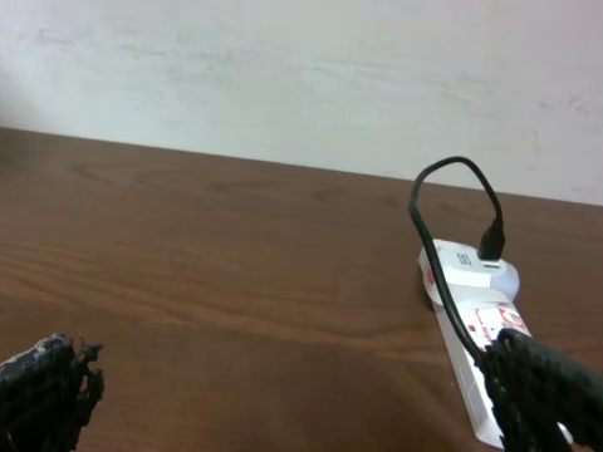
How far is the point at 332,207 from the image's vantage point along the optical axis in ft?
1.657

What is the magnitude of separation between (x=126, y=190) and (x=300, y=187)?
0.734 feet

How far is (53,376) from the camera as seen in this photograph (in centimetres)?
7.7

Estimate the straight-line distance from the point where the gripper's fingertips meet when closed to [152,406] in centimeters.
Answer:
20.3

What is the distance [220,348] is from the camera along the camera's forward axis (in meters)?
0.303

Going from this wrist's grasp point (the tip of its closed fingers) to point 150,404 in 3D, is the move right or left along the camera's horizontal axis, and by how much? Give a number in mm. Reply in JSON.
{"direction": "left", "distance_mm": 92}

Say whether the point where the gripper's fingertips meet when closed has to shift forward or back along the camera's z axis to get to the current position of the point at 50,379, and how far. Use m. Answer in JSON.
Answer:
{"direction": "back", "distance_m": 0.019}

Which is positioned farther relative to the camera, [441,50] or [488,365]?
[441,50]

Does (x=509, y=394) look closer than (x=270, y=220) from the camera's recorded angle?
Yes

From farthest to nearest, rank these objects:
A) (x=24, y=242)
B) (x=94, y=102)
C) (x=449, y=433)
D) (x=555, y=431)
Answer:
1. (x=94, y=102)
2. (x=24, y=242)
3. (x=449, y=433)
4. (x=555, y=431)

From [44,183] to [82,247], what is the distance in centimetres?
16.6

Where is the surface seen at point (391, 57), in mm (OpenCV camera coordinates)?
(114, -215, 523)

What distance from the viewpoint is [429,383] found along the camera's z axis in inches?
11.64

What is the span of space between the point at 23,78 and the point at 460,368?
663 millimetres

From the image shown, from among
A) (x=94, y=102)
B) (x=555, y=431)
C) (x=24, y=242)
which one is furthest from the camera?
(x=94, y=102)

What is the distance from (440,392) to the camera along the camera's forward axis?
0.290 meters

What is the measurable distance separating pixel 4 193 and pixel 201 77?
0.942 ft

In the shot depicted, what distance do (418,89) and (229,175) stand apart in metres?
0.277

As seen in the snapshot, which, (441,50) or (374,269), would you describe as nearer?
(374,269)

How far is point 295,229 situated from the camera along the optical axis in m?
0.456

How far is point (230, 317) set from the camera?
33.2cm

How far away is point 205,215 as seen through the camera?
462 mm

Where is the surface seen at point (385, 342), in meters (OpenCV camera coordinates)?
(0.065, 0.091, 0.325)

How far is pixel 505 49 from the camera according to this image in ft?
1.682

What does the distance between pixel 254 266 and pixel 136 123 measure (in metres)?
0.342

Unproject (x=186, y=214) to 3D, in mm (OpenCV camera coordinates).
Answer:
(-132, -14, 461)

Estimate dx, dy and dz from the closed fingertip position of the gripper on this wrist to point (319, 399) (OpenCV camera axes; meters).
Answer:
(0.018, 0.082, 0.180)
